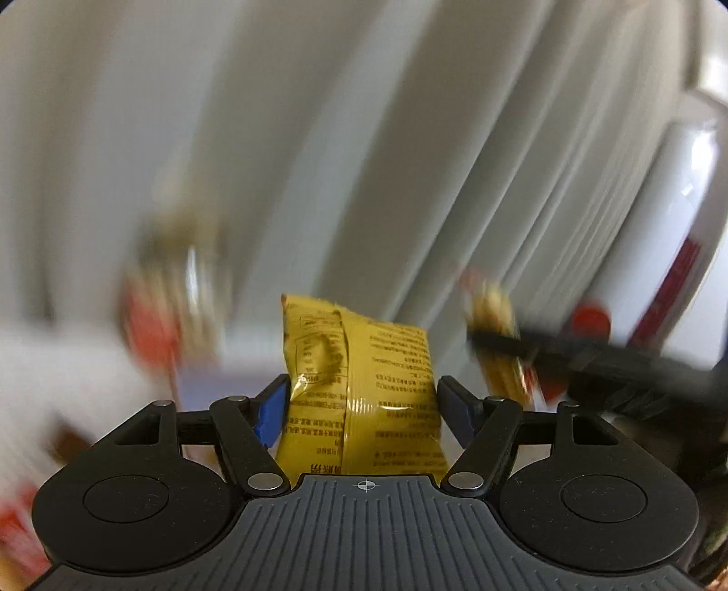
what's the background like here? It's blurred, with a pale ridged surface running behind and some colourful items lower down.
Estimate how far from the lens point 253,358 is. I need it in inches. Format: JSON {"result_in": 12.0}
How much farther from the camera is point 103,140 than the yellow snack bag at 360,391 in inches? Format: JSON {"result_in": 2.9}
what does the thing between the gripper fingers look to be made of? shiny plastic or foil wrapper
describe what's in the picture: A black two-fingered gripper is holding a shiny printed yellow packet, with blurry items and a pale ridged backdrop behind it.
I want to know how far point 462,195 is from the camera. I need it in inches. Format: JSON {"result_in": 15.7}
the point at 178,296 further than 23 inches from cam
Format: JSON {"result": false}
